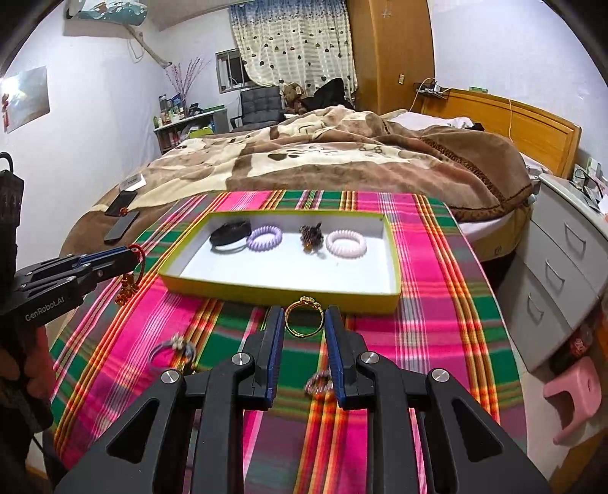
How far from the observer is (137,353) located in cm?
19.6

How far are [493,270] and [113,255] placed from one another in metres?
1.031

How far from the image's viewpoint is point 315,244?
12.40 inches

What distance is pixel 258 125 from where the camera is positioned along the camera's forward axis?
2026 millimetres

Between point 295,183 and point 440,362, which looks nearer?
point 440,362

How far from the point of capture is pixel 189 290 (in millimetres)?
254

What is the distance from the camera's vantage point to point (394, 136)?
95.9cm

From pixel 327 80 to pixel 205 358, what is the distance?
9.154 ft

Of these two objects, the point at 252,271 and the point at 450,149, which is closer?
the point at 252,271

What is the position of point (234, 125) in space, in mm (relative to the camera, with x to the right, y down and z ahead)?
(-728, -1386, 2168)

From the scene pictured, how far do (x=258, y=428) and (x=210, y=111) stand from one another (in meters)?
2.696

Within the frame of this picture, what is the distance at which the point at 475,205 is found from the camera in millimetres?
530

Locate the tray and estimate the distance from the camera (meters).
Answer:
[281,294], 0.225 meters

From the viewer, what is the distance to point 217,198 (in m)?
0.482

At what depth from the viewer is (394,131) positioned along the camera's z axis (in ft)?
3.769

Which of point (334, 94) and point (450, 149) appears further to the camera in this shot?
point (334, 94)

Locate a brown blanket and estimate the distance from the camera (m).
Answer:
[342, 160], 0.758 m

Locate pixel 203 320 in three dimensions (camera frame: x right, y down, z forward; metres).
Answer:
(-0.108, 0.072, 0.233)

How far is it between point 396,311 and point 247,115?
8.572 ft

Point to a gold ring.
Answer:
(304, 317)
